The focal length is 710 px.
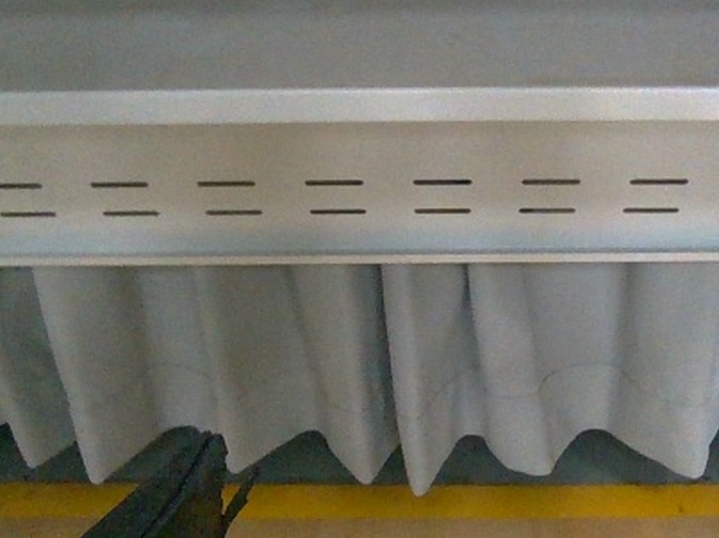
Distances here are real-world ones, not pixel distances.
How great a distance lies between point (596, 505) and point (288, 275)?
446 mm

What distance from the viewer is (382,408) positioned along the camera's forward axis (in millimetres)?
751

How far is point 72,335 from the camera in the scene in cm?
72.5

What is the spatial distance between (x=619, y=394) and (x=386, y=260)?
310 millimetres

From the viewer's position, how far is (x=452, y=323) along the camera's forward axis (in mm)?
719

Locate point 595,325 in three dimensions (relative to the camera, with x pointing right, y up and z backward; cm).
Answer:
(24.4, -5.8, -71.6)

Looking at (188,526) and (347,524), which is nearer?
(188,526)

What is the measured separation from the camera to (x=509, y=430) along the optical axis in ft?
2.35

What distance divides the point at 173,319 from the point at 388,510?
0.33 metres

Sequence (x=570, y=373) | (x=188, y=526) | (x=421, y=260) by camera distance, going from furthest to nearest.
(x=570, y=373)
(x=421, y=260)
(x=188, y=526)

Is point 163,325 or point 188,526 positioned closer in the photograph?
point 188,526

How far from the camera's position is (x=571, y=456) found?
2.795 ft

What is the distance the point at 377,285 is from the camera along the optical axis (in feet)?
2.30

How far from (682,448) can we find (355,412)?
1.063 ft

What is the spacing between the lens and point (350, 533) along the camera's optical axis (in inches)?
31.57

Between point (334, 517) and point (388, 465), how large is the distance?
91 mm

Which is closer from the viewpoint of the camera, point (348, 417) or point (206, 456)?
point (206, 456)

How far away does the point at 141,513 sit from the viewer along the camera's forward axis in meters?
0.08

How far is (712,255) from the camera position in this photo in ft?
1.88

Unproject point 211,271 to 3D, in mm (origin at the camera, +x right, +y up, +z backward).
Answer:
(-140, -3, -696)

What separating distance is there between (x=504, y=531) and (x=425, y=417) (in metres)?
0.19

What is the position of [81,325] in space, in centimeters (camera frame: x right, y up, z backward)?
(-27.3, -5.6, -72.9)

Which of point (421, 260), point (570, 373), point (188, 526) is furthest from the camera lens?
point (570, 373)
